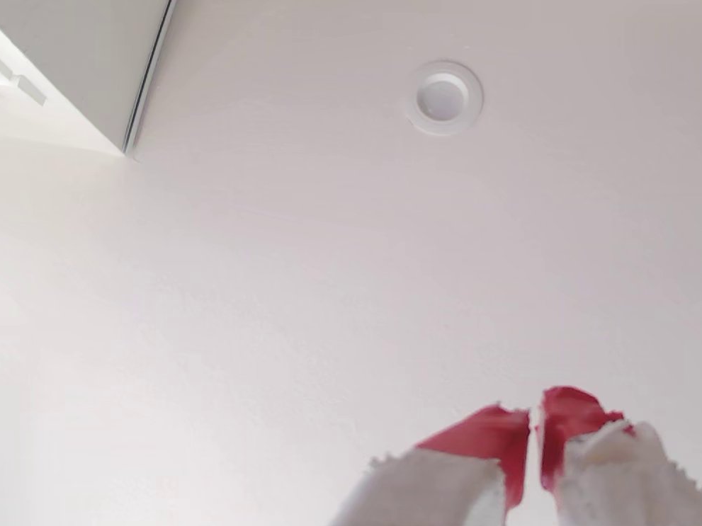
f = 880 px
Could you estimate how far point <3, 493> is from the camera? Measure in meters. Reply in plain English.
The depth is 0.926m.
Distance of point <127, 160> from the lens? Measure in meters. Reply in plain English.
That's 0.955m.
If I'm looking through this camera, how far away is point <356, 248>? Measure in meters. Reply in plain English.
Estimated at 0.891m.
